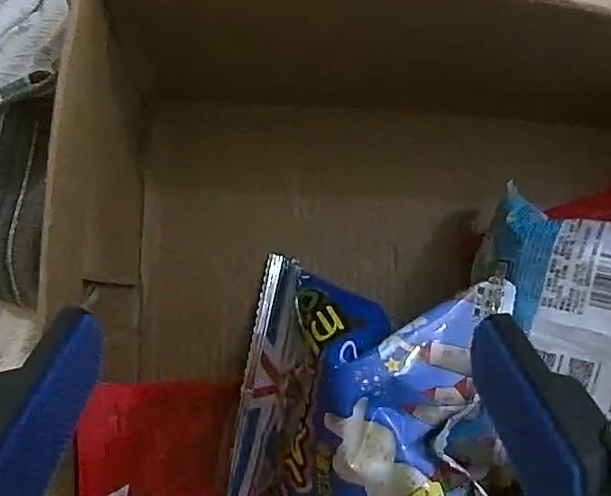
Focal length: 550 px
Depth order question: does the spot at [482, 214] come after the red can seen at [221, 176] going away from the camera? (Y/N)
I don't see any red can in this image.

Does the spot at [541, 156] lie beyond 50 centimeters of the camera? (Y/N)
N

Where in the image can you see a red packet?
[138, 458]

Do you have the blue snack bag in sight? (Y/N)
Y

Estimate the distance between the camera and the spot at [387, 352]. [centimeters]
The spot at [387, 352] lies at roughly 16.9 centimeters from the camera.

